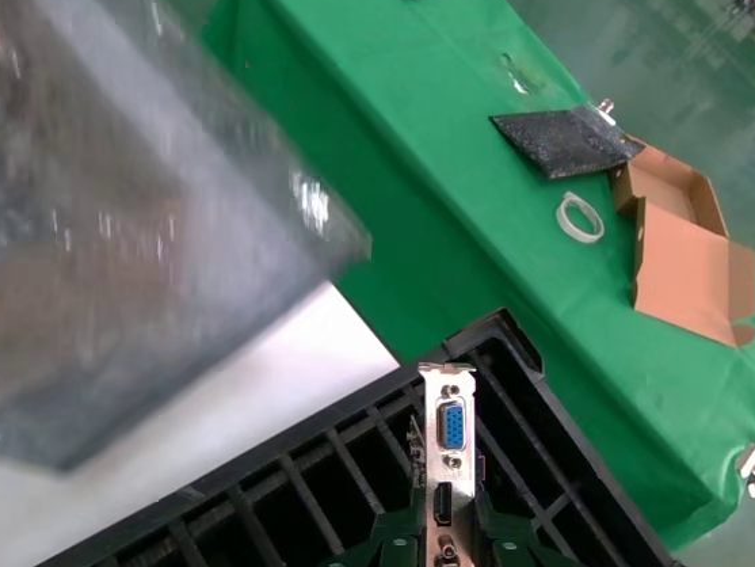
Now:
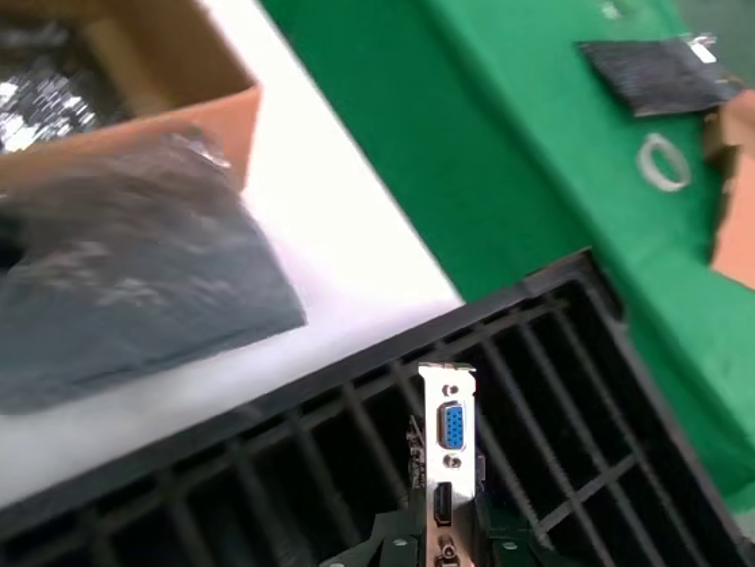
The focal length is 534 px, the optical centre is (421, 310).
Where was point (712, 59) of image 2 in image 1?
[612, 122]
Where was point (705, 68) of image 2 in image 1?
[609, 131]
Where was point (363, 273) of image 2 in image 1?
[303, 348]
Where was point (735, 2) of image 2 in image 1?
[640, 65]
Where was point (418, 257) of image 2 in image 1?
[355, 327]
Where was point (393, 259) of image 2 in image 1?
[331, 332]
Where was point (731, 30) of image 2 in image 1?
[640, 89]
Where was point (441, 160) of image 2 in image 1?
[376, 232]
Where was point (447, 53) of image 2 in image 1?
[372, 136]
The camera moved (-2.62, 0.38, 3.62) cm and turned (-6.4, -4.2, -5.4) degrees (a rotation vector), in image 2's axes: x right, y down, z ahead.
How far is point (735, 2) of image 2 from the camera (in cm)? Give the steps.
Same point in image 1: (640, 65)
Lens distortion: small
Corrected for the turn = (640, 65) rotated by (6.4, 4.2, 5.4) degrees = (730, 4)
Shift in x = 730 − 735 = -5 px, too small to triangulate
Depth ≈ 334.4 cm
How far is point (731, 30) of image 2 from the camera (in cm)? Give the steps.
Same point in image 1: (640, 89)
Lens distortion: small
Corrected for the turn = (640, 89) rotated by (6.4, 4.2, 5.4) degrees = (726, 32)
Shift in x = 726 − 731 = -5 px, too small to triangulate
Depth ≈ 317.4 cm
